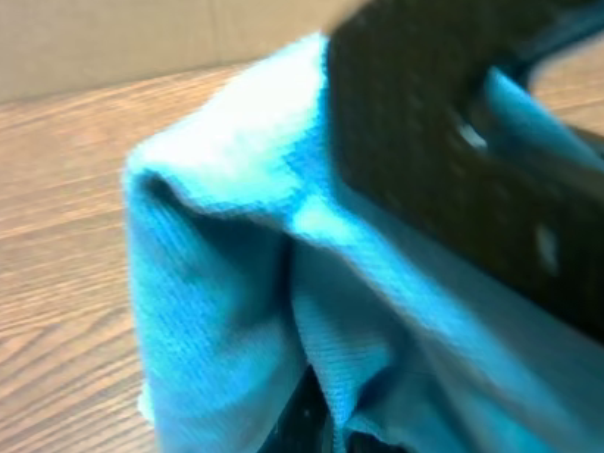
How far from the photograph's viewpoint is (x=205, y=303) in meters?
0.064

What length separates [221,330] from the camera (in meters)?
0.068

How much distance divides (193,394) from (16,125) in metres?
0.492

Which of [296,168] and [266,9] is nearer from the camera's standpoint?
[296,168]

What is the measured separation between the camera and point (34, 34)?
44.5cm

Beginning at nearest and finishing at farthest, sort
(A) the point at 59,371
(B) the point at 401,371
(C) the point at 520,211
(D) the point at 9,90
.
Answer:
(C) the point at 520,211
(B) the point at 401,371
(A) the point at 59,371
(D) the point at 9,90

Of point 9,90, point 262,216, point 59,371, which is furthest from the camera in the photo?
point 9,90

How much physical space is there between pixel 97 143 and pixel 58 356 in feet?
0.671

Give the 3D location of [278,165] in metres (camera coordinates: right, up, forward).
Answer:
(-0.002, 0.006, 0.049)

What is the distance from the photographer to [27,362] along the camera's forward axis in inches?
13.78

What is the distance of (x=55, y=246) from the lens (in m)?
0.402

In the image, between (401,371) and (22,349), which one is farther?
(22,349)

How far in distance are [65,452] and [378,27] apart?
1.179 feet

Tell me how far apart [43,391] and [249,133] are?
1.169 feet

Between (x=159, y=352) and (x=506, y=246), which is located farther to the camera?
(x=159, y=352)

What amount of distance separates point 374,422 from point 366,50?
51 millimetres

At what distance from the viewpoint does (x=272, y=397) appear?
3.23 inches

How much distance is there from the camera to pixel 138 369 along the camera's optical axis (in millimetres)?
347

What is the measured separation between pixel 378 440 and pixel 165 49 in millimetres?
502

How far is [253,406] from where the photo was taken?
8.0 centimetres

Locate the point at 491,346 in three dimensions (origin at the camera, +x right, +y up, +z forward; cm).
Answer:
(2.0, -1.2, 4.8)

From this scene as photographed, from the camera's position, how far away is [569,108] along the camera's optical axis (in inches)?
19.60

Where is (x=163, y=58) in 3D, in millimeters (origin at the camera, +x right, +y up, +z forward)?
(-141, 174, 501)
